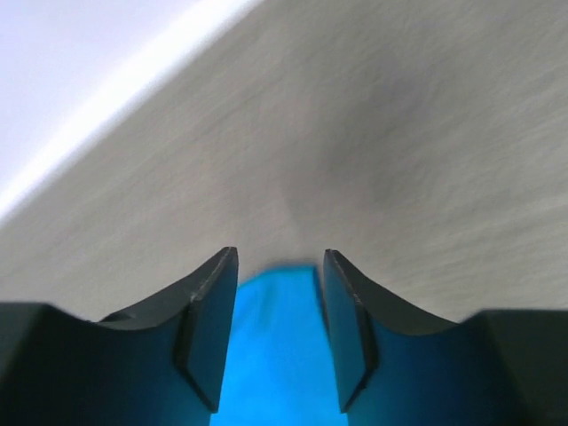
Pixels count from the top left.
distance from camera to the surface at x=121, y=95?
23.4cm
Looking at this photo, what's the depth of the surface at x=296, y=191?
19.0cm
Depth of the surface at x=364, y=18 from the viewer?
15.6cm
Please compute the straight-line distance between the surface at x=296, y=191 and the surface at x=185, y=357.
12.6cm
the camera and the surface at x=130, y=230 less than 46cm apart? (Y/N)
Y
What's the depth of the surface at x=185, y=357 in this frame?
7.5cm
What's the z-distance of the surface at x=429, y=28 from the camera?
14.5cm
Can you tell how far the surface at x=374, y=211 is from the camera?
17.2cm
